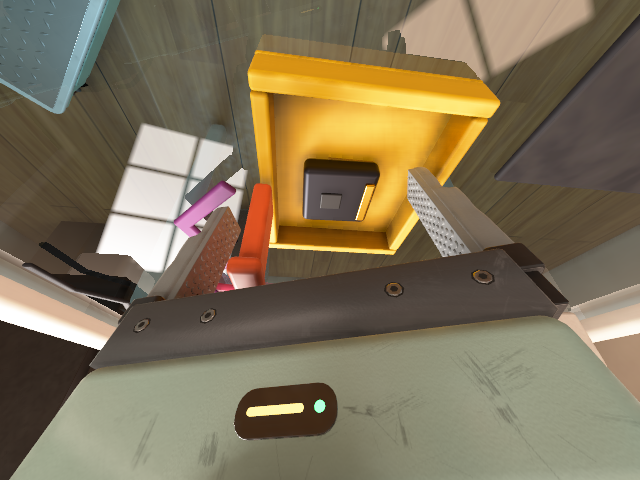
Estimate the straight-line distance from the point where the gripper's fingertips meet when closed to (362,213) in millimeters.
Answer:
37

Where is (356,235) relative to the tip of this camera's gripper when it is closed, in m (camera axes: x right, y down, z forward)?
(0.034, 0.020, 0.057)

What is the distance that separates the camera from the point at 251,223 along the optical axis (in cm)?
11.6

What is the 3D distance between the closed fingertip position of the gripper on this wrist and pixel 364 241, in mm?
72

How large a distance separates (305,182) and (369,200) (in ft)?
0.14

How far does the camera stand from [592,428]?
0.03 m

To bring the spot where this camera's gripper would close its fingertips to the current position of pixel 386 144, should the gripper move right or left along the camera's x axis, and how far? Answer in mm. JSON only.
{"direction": "right", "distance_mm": 42}

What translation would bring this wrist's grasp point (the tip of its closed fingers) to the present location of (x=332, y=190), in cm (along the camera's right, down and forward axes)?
(1.0, -0.8, 0.3)

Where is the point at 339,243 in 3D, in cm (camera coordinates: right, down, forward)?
(1.6, 0.3, 20.1)

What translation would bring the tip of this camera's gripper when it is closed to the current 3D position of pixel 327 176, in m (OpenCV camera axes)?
(0.006, -0.015, -0.006)

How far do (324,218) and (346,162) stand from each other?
0.149ft

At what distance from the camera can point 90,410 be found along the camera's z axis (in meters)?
0.05

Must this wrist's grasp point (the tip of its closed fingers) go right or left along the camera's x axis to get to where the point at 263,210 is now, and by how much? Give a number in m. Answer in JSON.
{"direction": "left", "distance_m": 0.027}

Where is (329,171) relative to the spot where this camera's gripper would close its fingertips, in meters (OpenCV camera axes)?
(0.007, -0.017, -0.008)

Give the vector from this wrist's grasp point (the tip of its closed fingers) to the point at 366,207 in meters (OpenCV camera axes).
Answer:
(0.034, 0.002, 0.012)

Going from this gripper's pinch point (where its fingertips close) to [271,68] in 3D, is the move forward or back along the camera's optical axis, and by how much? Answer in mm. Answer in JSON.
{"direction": "back", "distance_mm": 54}

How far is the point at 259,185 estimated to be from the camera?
0.13m

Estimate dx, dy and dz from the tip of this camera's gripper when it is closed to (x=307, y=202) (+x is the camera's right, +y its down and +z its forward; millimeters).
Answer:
(-7, -2, 12)

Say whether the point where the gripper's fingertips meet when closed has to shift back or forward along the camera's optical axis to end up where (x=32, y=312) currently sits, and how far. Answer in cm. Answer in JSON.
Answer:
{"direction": "forward", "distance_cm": 17.8}

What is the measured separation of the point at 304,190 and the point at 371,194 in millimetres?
43
